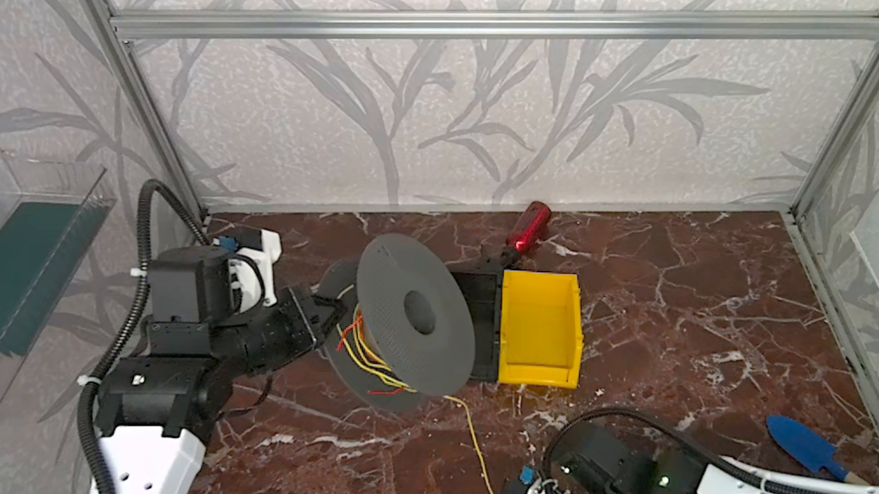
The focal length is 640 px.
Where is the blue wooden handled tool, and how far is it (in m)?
(810, 449), 0.924 m
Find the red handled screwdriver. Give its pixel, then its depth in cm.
(534, 222), 116.7 cm
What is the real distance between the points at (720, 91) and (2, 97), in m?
1.051
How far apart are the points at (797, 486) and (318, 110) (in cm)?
91.4
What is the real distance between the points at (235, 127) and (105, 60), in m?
0.222
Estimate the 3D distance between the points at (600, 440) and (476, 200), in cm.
70.1
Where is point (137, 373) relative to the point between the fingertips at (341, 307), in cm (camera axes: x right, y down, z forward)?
-10.8, 3.5, -23.8
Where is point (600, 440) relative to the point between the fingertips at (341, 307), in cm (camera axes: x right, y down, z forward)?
28.1, 13.3, -6.8
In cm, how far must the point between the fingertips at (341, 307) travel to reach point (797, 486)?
48.2
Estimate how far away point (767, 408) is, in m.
0.974
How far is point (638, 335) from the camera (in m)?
1.056
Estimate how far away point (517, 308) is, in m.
1.075
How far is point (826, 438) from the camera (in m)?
0.943
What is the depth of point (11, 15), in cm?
79.2
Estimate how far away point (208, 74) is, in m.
1.050
